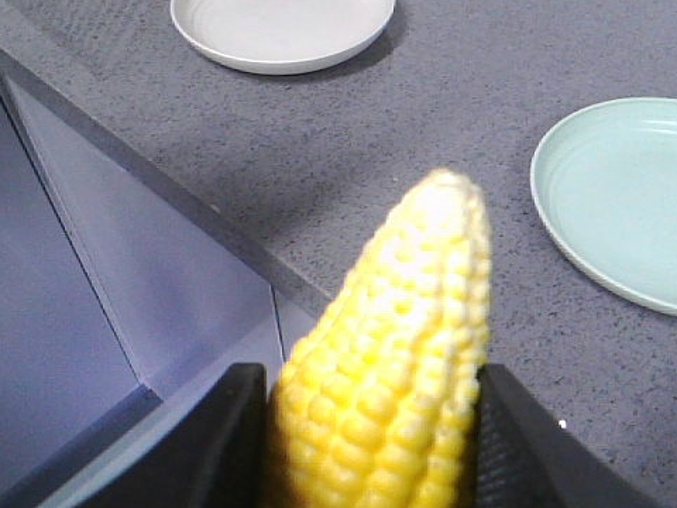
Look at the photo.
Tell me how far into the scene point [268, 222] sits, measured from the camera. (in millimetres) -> 505mm
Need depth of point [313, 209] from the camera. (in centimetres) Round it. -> 51cm
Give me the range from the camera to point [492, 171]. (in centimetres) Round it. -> 53cm
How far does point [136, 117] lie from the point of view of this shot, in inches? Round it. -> 23in
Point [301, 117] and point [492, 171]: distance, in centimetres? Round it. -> 16cm
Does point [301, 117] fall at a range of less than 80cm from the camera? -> Yes
